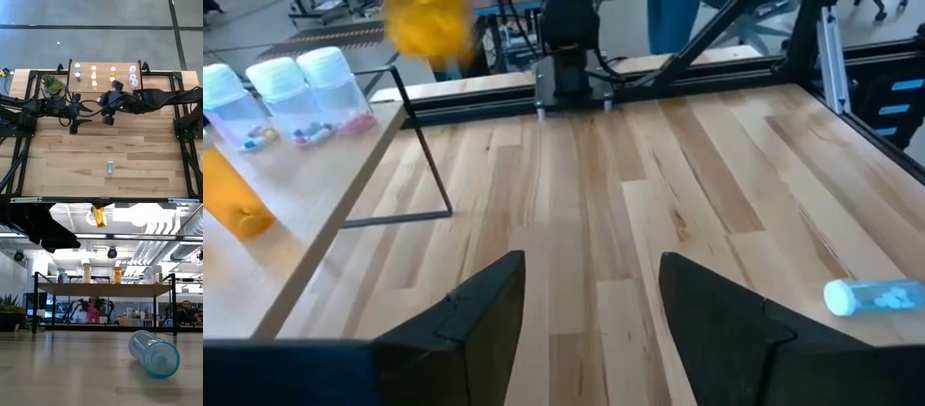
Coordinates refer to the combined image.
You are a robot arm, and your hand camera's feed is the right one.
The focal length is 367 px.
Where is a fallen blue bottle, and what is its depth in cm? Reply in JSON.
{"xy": [878, 295], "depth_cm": 28.2}
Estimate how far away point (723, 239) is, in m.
0.359
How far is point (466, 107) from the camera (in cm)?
60.6
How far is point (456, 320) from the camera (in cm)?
6.4
